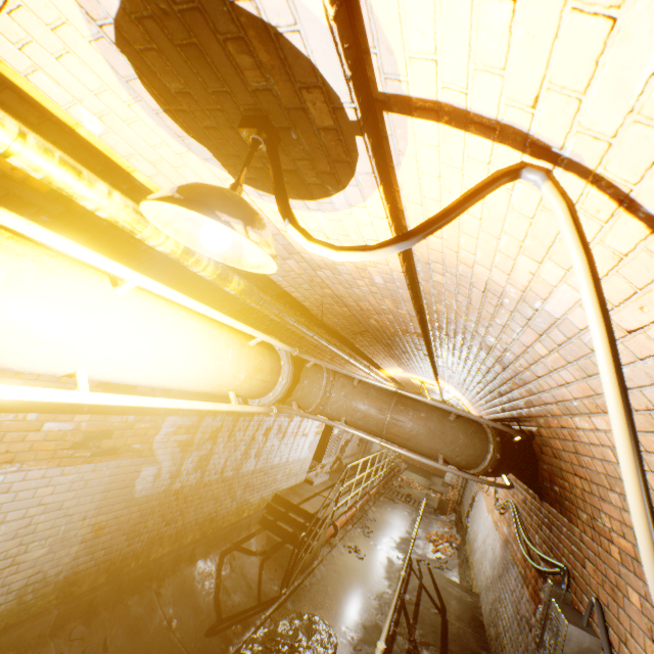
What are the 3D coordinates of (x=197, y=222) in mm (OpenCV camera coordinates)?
(-510, -413, 1289)

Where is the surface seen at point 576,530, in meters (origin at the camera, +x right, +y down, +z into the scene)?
(2.11, 1.72, 2.76)

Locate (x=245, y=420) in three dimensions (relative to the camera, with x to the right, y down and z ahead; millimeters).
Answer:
(-1430, 1646, 5758)

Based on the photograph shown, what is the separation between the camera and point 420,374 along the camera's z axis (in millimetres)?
7508

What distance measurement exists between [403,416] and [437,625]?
4.35 m

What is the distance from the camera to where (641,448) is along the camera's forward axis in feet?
4.82

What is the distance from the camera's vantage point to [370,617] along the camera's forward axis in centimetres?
618

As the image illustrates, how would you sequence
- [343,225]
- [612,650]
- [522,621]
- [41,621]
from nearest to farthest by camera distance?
[343,225] → [612,650] → [41,621] → [522,621]

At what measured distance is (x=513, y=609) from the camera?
14.0 ft

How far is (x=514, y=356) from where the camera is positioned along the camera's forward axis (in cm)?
238

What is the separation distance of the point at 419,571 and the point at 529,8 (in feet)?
26.6

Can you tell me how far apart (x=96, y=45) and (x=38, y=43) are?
0.22 meters

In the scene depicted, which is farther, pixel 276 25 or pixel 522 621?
pixel 522 621

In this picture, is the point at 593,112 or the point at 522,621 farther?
the point at 522,621

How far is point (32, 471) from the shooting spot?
2938 millimetres

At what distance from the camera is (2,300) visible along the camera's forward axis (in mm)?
980

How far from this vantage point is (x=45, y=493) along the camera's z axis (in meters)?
3.09

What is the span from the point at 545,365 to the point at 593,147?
61.3 inches

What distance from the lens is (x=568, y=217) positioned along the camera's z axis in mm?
806

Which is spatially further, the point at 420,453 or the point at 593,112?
the point at 420,453

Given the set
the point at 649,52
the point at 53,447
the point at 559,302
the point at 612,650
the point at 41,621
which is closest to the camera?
the point at 649,52

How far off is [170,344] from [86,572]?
4.01 metres

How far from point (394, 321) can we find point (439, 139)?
97.1 inches
